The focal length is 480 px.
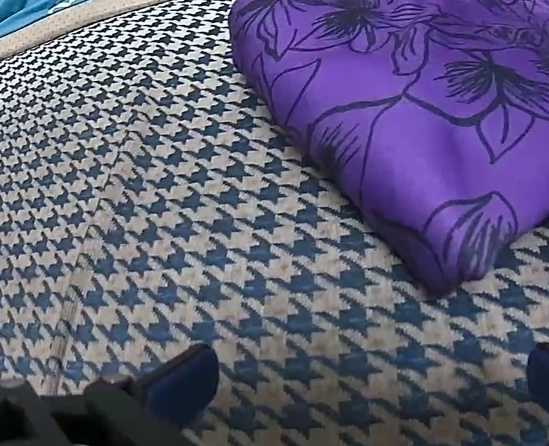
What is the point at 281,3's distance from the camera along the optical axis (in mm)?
288

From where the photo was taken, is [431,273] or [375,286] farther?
[375,286]

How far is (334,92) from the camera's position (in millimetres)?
228

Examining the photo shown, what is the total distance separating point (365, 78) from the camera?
8.82 inches

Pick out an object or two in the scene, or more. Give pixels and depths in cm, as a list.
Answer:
- blue-and-white houndstooth cushion (107,213): 29.8 cm

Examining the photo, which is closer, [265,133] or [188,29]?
[265,133]

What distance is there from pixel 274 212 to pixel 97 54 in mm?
315

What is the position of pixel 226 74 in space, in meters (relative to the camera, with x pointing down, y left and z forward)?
(-0.117, 0.041, 0.367)

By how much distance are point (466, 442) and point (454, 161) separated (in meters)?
0.116

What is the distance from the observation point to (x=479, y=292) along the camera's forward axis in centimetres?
19.9

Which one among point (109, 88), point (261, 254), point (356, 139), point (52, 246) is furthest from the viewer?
point (109, 88)

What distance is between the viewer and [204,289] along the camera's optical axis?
245 mm

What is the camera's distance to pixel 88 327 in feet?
0.813

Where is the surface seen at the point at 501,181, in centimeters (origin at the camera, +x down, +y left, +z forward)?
(-1.7, -9.0, 17.5)

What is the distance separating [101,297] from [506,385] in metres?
0.215

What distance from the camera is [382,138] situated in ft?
0.658

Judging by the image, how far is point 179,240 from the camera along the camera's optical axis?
272 mm

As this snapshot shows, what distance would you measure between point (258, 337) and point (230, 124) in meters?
0.167
